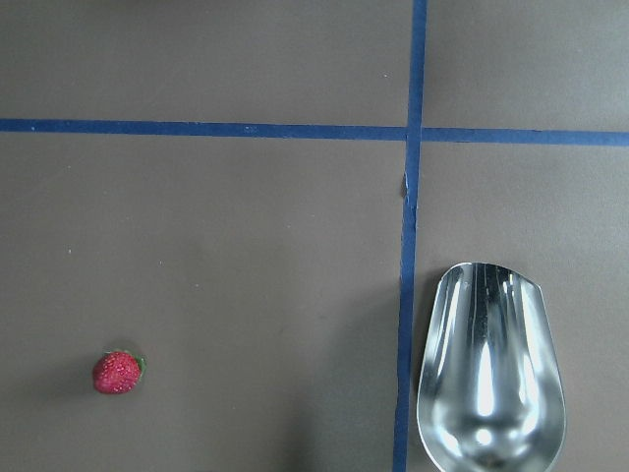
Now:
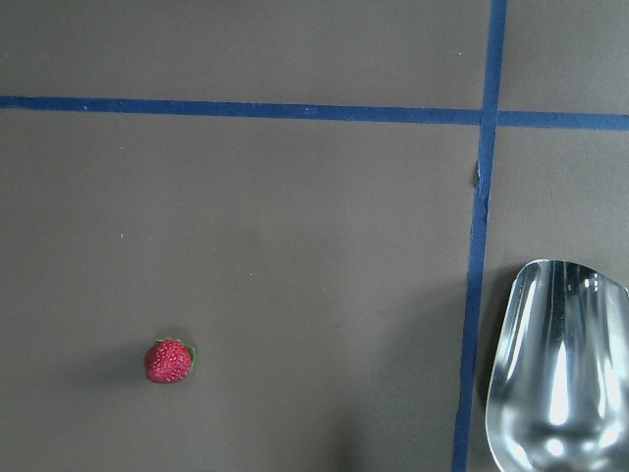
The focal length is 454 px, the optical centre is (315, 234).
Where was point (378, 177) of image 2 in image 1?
[315, 190]
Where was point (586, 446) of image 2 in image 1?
[511, 434]
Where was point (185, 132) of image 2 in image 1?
[131, 150]
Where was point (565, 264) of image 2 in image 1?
[485, 266]
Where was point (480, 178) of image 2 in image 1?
[407, 189]
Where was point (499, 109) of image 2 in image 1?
[423, 126]
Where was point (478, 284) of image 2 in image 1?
[410, 287]
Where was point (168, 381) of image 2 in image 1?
[116, 391]
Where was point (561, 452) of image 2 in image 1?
[489, 441]
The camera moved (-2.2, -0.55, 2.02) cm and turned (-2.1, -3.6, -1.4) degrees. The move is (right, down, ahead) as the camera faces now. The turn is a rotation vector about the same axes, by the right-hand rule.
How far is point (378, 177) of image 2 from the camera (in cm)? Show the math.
Match in image 1: (315, 190)
Lens distortion: small
Without the rotation = (315, 190) rotated by (2.1, 3.6, 1.4) degrees = (345, 173)
Disparity in x = 345 - 378 = -33 px
Pixels from centre = 345 - 315 = 30 px
Depth = (focal length * move right - pixels from centre * move ahead) / disparity = (454 * (-2.2) - 30 * 2.02) / (-33) = (-998.8 - 60.6) / (-33) = -1059.4 / (-33) = 32.1 cm
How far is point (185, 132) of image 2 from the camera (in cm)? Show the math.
Match in image 1: (131, 150)
Lens distortion: small
Without the rotation = (131, 150) rotated by (2.1, 3.6, 1.4) degrees = (164, 131)
Disparity in x = 164 - 185 = -21 px
Pixels from centre = 164 - 315 = -151 px
Depth = (focal length * move right - pixels from centre * move ahead) / disparity = (454 * (-2.2) - (-151) * 2.02) / (-21) = (-998.8 - (-305.02)) / (-21) = -693.78 / (-21) = 33.0 cm
